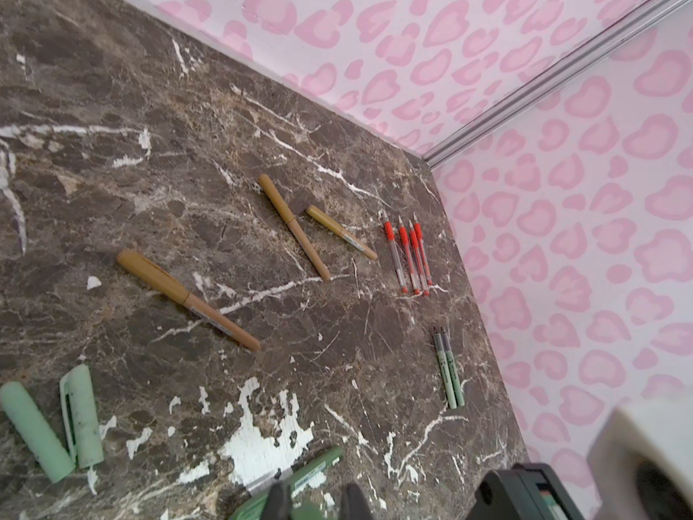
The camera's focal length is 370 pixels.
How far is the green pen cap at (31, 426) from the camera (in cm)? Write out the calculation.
Real span ≈ 5.8 cm
Edge pixels: (4, 385), (65, 476)
Span in pixels = sqrt((65 - 4)^2 + (476 - 385)^2) = 110 px
Depth = focal length * real span / span in pixels = 370 * 5.8 / 110 = 19.5 cm
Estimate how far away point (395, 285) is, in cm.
57.4
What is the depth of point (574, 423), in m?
0.735
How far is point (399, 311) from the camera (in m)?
0.560
